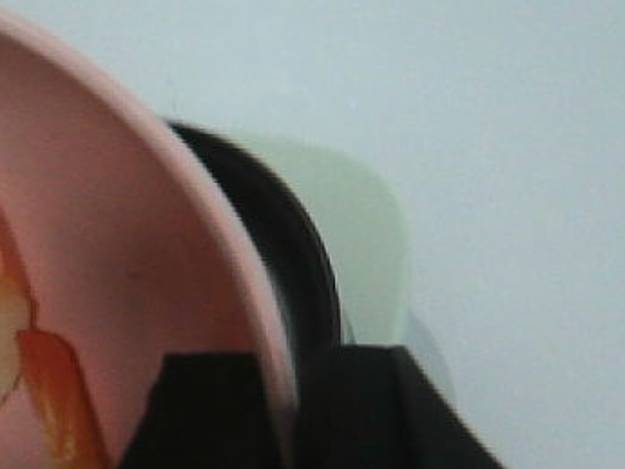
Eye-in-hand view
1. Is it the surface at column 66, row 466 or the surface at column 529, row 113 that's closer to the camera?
the surface at column 66, row 466
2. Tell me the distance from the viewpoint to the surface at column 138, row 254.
15.9cm
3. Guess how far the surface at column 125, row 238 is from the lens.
15.9cm
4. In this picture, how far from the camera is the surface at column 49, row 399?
17.2cm
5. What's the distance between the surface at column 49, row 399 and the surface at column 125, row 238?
3.8cm
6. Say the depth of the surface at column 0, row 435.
17.5cm
